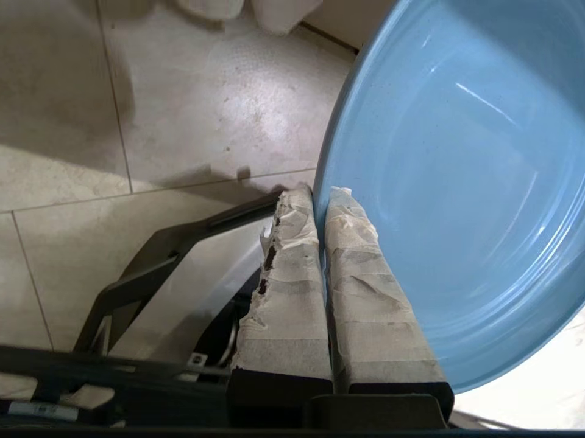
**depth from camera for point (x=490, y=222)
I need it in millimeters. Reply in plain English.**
Measured from the camera, point (x=490, y=222) is 200 millimeters away.

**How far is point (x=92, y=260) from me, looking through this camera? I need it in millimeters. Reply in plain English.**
Point (x=92, y=260) lies at roughly 667 millimeters from the camera.

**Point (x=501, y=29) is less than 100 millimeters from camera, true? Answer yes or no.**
No

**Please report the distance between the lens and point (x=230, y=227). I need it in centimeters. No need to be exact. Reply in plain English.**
The range from the camera to point (x=230, y=227) is 50 centimeters.

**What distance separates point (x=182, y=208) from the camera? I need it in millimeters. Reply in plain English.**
Relative to the camera, point (x=182, y=208) sits at a depth of 702 millimeters.

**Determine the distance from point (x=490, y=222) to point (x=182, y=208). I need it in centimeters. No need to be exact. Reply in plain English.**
The distance from point (x=490, y=222) to point (x=182, y=208) is 58 centimeters.

